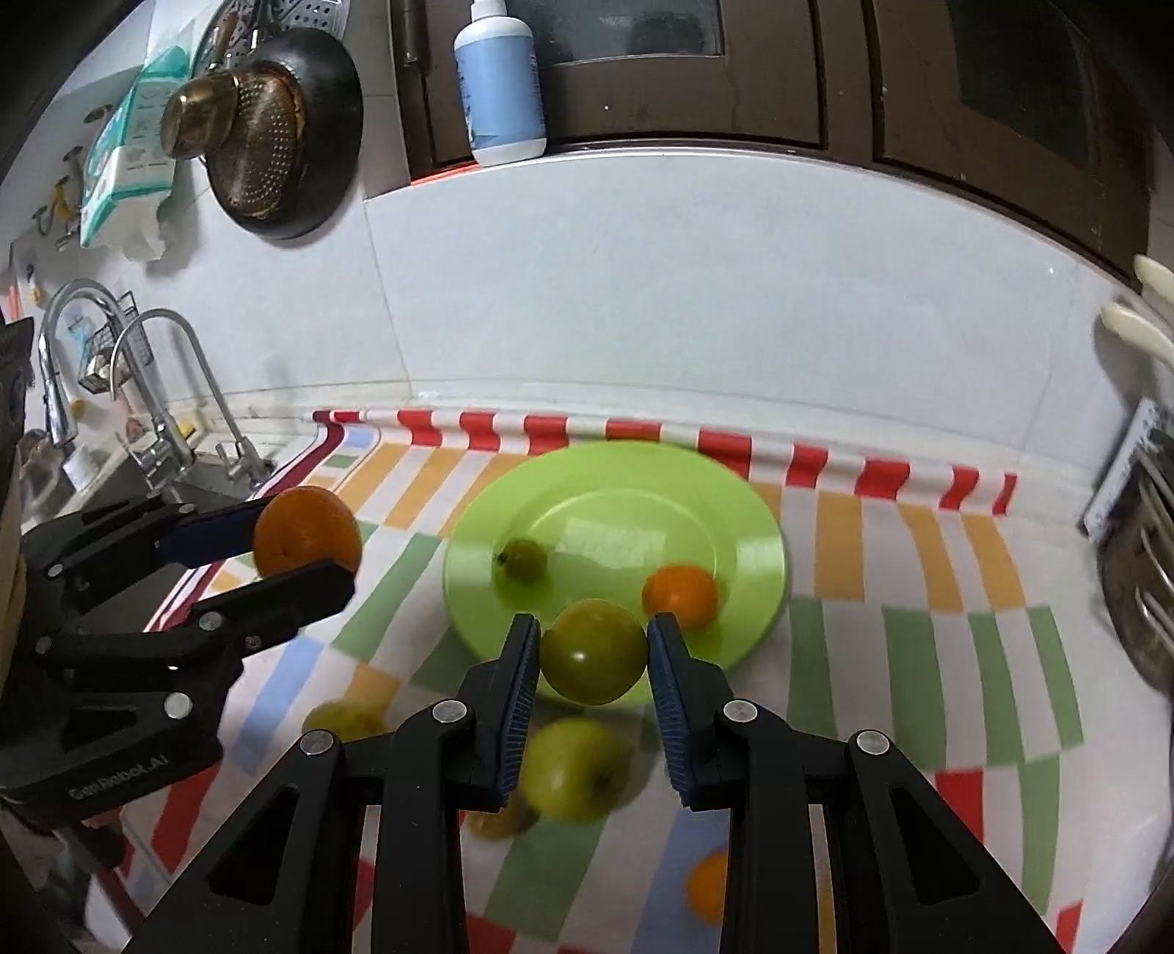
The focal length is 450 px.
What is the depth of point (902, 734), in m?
0.181
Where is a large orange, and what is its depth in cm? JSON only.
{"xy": [706, 879], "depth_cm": 13.3}
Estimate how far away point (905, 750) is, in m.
0.174
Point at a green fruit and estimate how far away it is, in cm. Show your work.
Position in the image: (593, 654)
Edge pixels: (555, 620), (633, 685)
Size in pixels = sqrt((633 - 555)**2 + (685 - 620)**2) = 102 px
Physical size ~ 2.6 cm
Distance from the camera = focal length * physical size / size in pixels = 450 * 2.6 / 102 = 11.5 cm
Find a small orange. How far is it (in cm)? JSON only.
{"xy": [303, 528], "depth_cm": 11.6}
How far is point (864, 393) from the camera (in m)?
0.295
